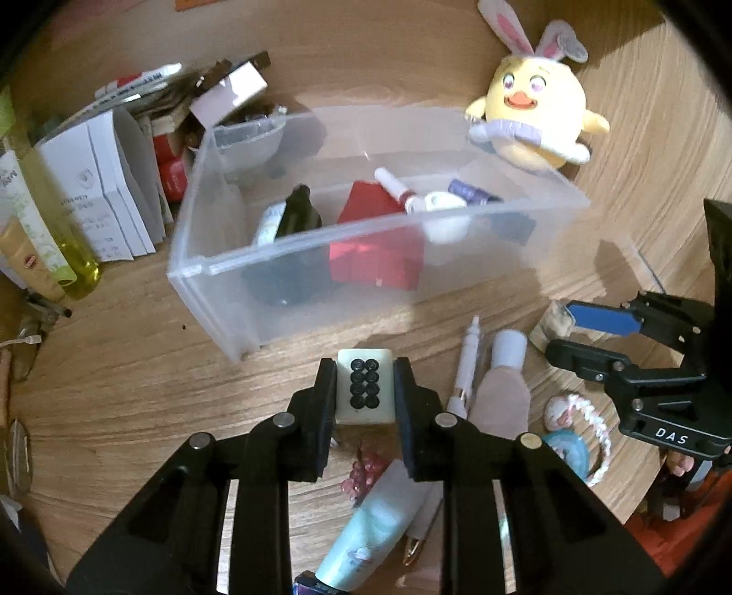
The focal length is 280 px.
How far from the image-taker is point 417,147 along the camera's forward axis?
25.0cm

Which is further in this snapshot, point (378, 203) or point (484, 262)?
point (378, 203)

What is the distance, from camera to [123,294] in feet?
0.54

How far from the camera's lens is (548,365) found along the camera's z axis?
0.507 ft

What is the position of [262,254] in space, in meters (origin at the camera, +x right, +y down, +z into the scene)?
(-0.036, -0.015, 0.094)

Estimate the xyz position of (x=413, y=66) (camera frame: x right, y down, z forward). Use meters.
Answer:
(0.063, -0.307, 0.279)

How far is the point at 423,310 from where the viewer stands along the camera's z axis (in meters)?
0.18

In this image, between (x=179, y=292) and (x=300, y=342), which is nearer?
(x=179, y=292)

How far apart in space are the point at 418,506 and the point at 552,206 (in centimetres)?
17.8

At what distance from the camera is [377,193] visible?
234mm

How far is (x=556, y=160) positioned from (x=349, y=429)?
37.4 cm

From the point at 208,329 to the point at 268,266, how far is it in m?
0.05

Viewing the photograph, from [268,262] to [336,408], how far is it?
0.06 meters

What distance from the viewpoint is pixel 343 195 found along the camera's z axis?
0.798 feet

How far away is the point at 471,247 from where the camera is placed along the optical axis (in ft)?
0.47

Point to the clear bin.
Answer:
(366, 256)

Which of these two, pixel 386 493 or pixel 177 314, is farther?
pixel 177 314

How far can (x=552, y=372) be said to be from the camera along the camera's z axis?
0.15 m
